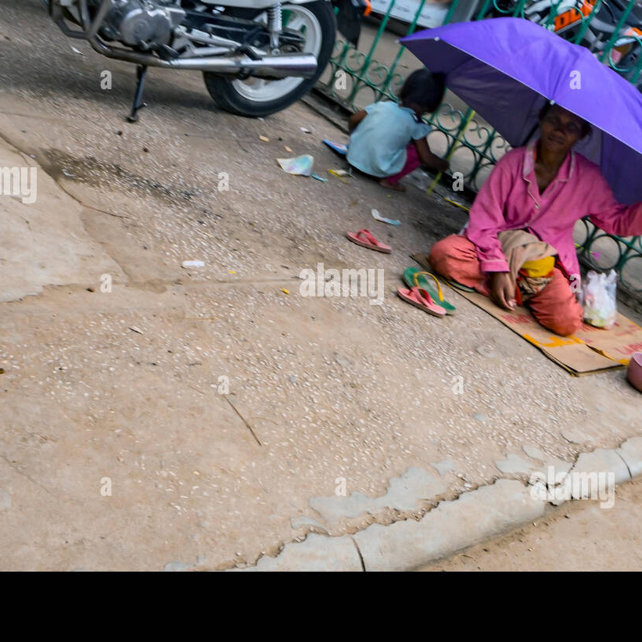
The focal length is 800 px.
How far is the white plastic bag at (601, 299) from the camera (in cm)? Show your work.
Opposite edges: (598, 272), (599, 328)
Actual span ≈ 31.2 cm
Span in the image = √((599 - 598)² + (328 - 272)²) = 56 px
Distance from the camera = focal length × actual span / span in the image = 800 × 31.2 / 56 = 445.7 cm
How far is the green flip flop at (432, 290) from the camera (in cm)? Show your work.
Opposite edges: (402, 272), (455, 307)
Actual span ≈ 32.2 cm
Span in the image = √((455 - 402)² + (307 - 272)²) = 64 px
Distance from the camera = focal length × actual span / span in the image = 800 × 32.2 / 64 = 402.5 cm
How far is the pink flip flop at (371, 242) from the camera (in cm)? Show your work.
Opposite edges: (346, 233), (391, 250)
Actual span ≈ 26.1 cm
Span in the image = √((391 - 346)² + (250 - 233)²) = 48 px
Distance from the camera = focal length × actual span / span in the image = 800 × 26.1 / 48 = 435.0 cm
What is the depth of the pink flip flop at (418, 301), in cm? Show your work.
Opposite edges: (397, 289), (445, 314)
Actual span ≈ 26.7 cm
Span in the image = √((445 - 397)² + (314 - 289)²) = 54 px
Distance from the camera = focal length × actual span / span in the image = 800 × 26.7 / 54 = 395.6 cm
